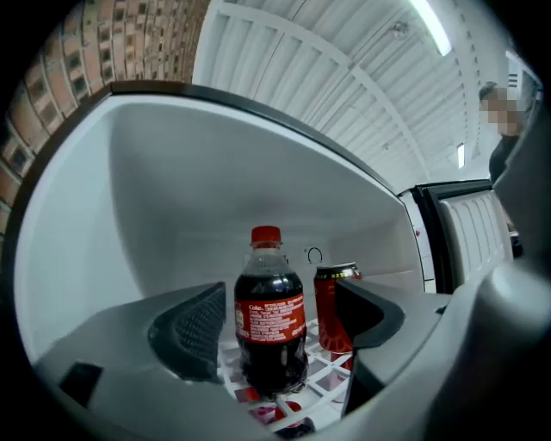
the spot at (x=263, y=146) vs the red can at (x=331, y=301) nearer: The spot at (x=263, y=146).
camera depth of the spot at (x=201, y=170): 3.1 inches.
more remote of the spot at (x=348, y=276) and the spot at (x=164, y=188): The spot at (x=348, y=276).
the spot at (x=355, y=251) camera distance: 10.3 inches.
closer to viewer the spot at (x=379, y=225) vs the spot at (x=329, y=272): The spot at (x=329, y=272).
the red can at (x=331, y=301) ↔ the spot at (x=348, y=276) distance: 1.3 inches.
